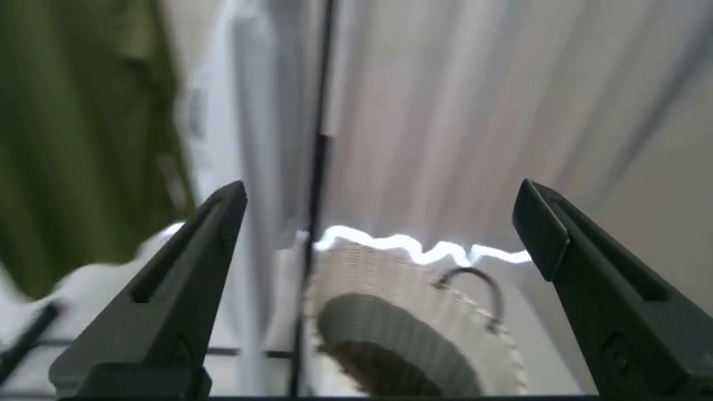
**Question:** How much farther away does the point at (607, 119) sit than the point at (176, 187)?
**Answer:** Compared with the point at (176, 187), the point at (607, 119) is farther from the lens by 0.457 m.

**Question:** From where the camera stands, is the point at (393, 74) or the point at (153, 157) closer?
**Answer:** From the camera's viewpoint, the closer of the point at (393, 74) and the point at (153, 157) is the point at (153, 157).

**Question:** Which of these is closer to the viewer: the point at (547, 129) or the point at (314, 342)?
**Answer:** Of the point at (547, 129) and the point at (314, 342), the one in front from the camera's view is the point at (314, 342).

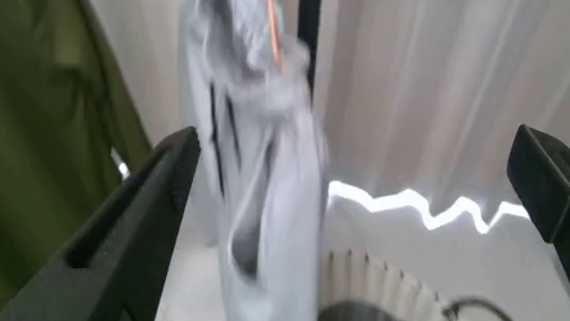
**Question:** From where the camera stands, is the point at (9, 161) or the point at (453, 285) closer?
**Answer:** From the camera's viewpoint, the closer of the point at (9, 161) and the point at (453, 285) is the point at (9, 161).

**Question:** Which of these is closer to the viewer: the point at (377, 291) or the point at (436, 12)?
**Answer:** Of the point at (377, 291) and the point at (436, 12), the one in front from the camera's view is the point at (377, 291).

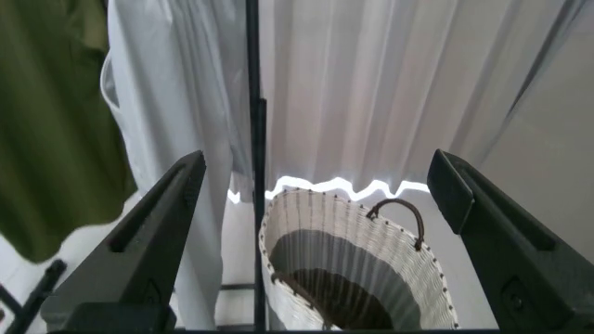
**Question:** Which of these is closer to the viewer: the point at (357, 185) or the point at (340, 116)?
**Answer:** Of the point at (357, 185) and the point at (340, 116), the one in front from the camera's view is the point at (340, 116).

